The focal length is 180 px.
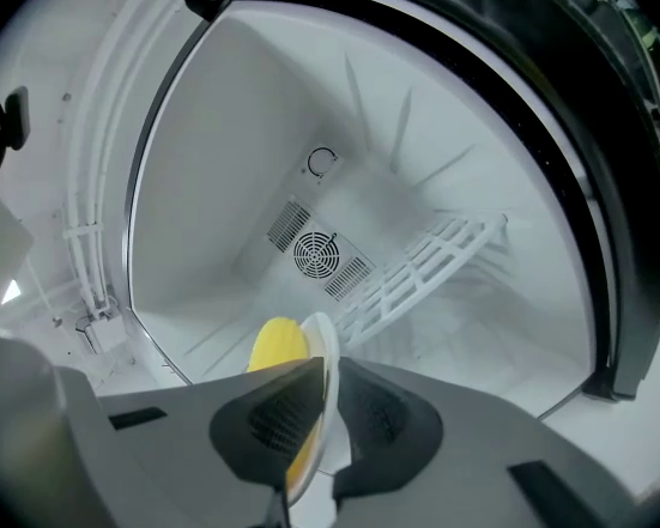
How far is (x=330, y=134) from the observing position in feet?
0.788

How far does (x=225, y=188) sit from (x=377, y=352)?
0.381 metres

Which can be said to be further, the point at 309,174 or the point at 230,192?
the point at 309,174

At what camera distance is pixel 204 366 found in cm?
21.3

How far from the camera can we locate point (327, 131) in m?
0.237

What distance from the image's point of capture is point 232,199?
9.29 inches

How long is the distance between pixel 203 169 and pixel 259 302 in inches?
11.02

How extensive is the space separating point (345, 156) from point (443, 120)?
209 millimetres

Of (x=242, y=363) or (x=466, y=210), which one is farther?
(x=242, y=363)

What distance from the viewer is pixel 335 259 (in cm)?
30.3

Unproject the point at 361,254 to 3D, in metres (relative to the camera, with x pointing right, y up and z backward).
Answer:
(0.051, 0.016, -0.291)

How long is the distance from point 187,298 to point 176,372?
126 millimetres

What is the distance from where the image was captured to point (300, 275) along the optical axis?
33.2cm

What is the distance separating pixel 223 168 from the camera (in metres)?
0.181

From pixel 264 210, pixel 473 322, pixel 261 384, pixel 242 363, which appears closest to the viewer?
pixel 261 384

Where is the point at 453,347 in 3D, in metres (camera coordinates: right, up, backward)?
(0.188, -0.128, -0.228)

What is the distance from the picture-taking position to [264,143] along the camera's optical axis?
0.197 metres
